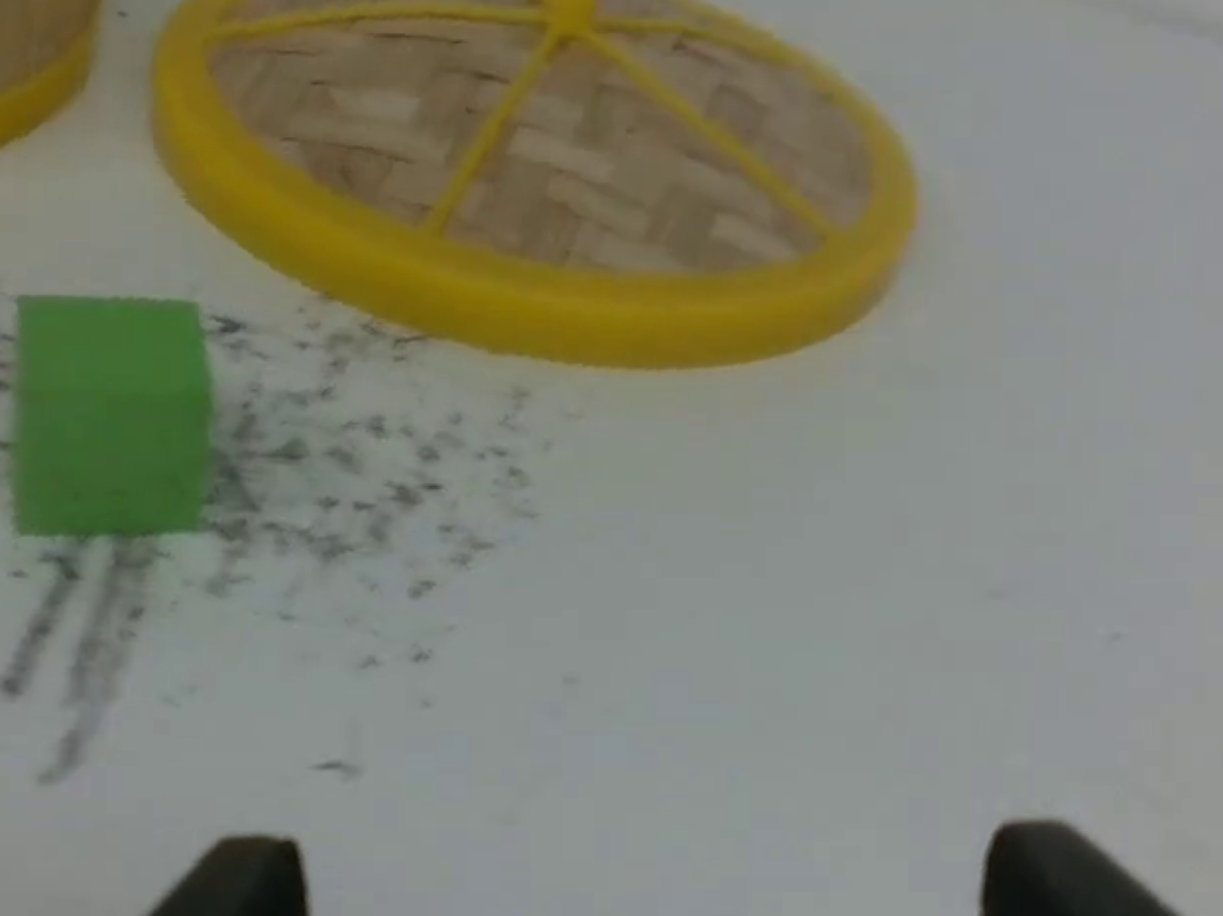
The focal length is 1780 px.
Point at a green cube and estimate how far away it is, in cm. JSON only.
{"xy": [115, 411], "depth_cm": 33.4}
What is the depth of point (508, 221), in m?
0.442
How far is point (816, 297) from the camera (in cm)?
45.9
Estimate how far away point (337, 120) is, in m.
0.464
